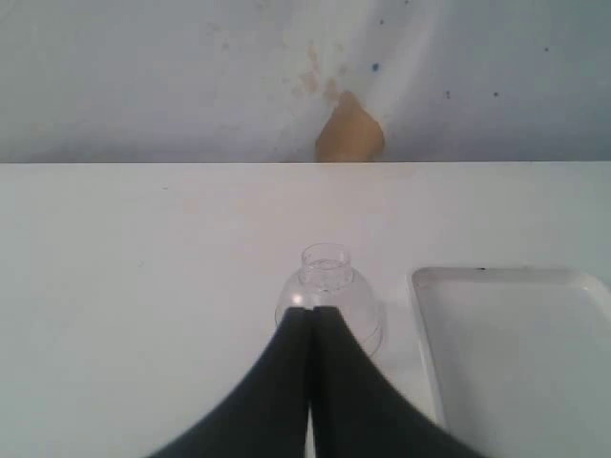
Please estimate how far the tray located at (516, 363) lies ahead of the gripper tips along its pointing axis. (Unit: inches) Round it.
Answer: ~8 inches
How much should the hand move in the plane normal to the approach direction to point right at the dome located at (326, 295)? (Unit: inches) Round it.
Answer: Right by 1 inch, then down by 5 inches
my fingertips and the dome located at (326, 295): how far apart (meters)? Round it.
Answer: ~0.25 meters
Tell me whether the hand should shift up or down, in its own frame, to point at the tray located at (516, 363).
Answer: Down
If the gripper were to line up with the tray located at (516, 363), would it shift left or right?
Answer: Right
